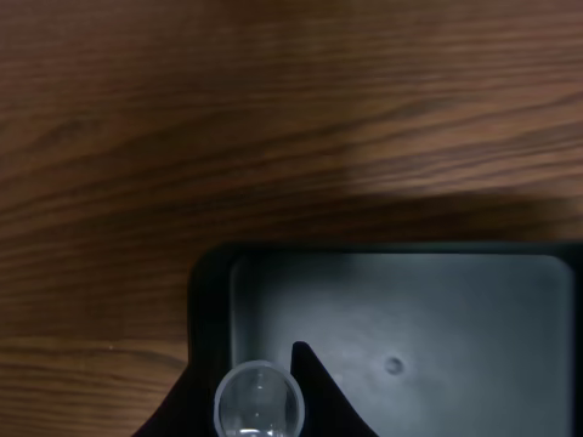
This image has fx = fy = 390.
The black tray seen at <207, 305> is how far from the camera? 7.0 inches
What's the camera depth reading for the table seen at <120, 146>? 8.1 inches
Tell me the distance from the viewpoint to pixel <283, 319>. 8.0 inches
distance from pixel <108, 18> to pixel <69, 399>? 8.3 inches
